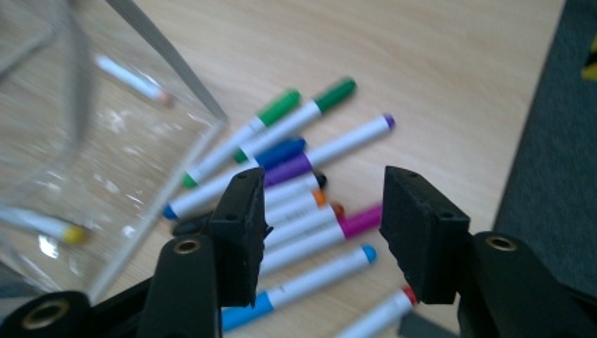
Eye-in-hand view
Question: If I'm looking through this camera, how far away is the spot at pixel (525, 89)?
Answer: 11.8 in

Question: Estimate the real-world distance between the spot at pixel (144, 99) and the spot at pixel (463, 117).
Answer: 12.4 in

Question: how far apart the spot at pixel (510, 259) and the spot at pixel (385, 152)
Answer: 8.8 in

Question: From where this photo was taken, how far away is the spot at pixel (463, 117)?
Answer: 11.4 in

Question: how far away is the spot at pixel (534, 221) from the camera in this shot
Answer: 33.6 in

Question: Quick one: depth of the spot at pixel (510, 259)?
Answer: 2.5 in

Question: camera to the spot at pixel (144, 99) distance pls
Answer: 12.2 in

